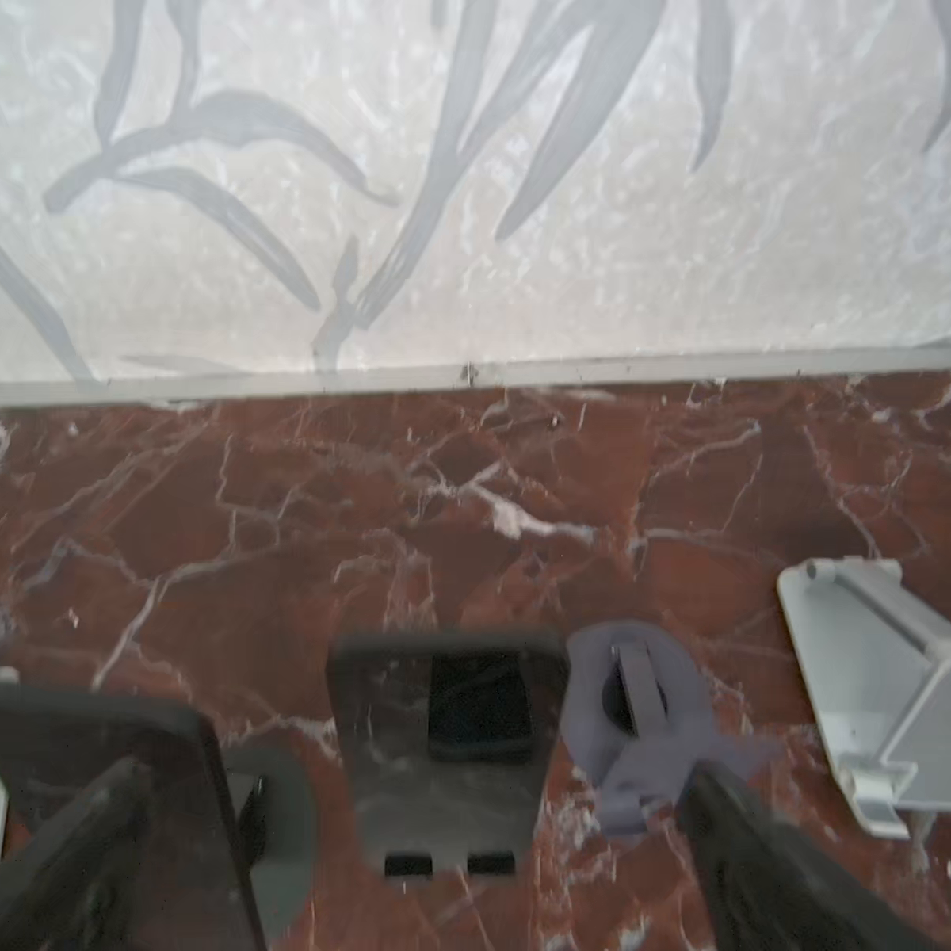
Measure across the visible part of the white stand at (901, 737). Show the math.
Real size ≈ 9.6 cm
Edges: (864, 827), (950, 623)
Size in pixels = √((950 - 864)² + (827 - 623)²) = 221 px
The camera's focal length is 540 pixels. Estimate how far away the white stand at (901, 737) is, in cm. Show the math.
Depth = focal length × real size / size in pixels = 540 × 9.6 / 221 = 23.5 cm
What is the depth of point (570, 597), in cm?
32.0
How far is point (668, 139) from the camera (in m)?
0.296
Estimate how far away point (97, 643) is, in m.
0.324
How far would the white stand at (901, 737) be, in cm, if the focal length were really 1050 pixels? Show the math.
Depth = focal length × real size / size in pixels = 1050 × 9.6 / 221 = 45.6 cm
